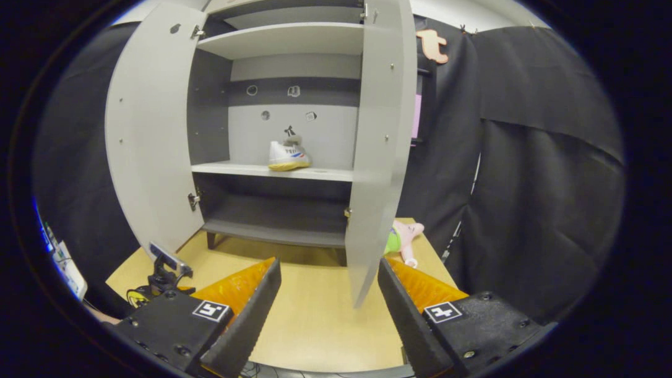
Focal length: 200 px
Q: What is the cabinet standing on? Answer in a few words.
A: A light wooden table
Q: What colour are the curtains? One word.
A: Black
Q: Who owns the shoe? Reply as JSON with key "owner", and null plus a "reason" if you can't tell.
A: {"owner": null, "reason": "The photo doesn't show who owns the shoe."}
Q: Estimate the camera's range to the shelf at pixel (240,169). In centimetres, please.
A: 46.4
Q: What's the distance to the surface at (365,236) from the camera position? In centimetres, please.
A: 31.4
